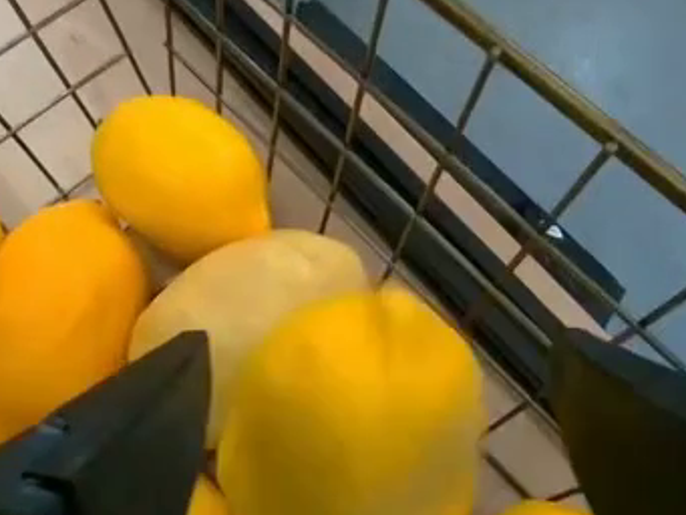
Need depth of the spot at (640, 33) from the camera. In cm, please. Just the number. 131.6
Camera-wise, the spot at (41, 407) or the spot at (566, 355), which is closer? spot at (566, 355)
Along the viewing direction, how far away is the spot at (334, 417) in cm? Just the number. 14.3
